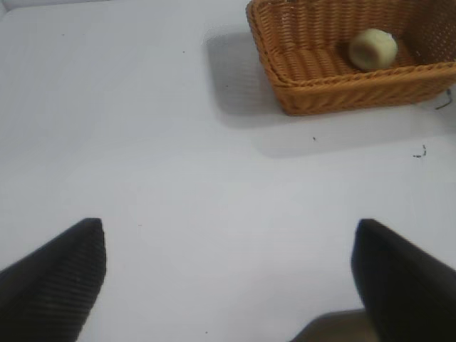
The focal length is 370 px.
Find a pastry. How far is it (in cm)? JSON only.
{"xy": [372, 48], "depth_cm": 46.0}
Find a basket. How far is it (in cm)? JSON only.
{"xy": [342, 88], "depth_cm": 38.0}
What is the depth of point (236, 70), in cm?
50.1
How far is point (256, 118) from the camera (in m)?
0.45
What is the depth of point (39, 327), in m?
0.09
